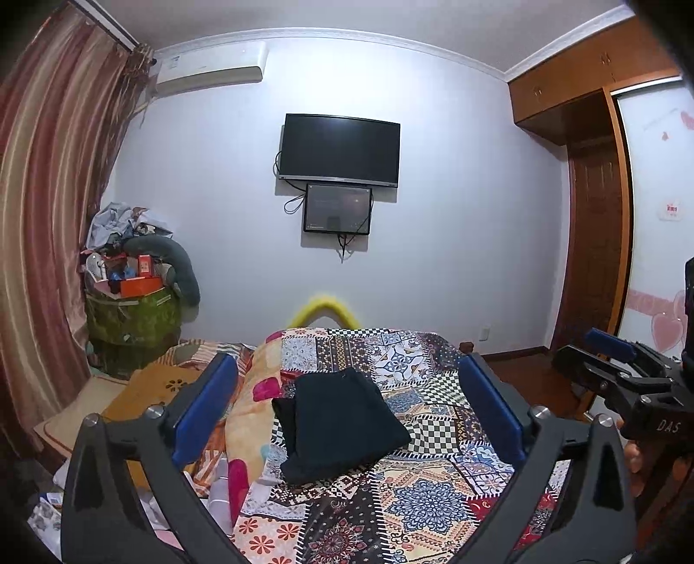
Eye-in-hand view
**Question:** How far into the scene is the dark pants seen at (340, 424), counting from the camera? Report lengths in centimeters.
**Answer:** 51.7 cm

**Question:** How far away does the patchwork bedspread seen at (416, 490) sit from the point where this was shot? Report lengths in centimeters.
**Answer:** 33.8 cm

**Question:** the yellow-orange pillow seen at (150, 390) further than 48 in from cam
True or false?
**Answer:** false

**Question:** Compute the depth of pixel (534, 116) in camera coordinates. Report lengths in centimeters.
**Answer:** 142.8 cm

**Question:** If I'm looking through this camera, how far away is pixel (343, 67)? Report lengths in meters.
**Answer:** 1.448 m

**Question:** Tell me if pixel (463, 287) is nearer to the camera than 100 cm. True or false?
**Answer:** false

